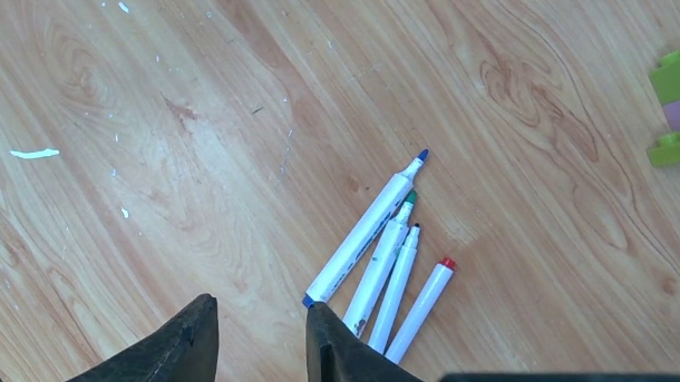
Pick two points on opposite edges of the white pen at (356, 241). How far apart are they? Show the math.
True size ~ 11.0 cm
Edge pixels: (309, 306), (425, 150)
Apparent size = sqrt((425 - 309)**2 + (306 - 150)**2) = 194 px
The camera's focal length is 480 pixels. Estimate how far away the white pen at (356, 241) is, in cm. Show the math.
Distance from the camera = focal length * true size / apparent size = 480 * 11.0 / 194 = 27.2 cm
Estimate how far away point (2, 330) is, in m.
0.31
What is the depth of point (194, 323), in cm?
11.7
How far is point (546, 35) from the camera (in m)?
0.26
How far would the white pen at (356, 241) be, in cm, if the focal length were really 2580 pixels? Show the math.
Distance from the camera = focal length * true size / apparent size = 2580 * 11.0 / 194 = 146.3 cm
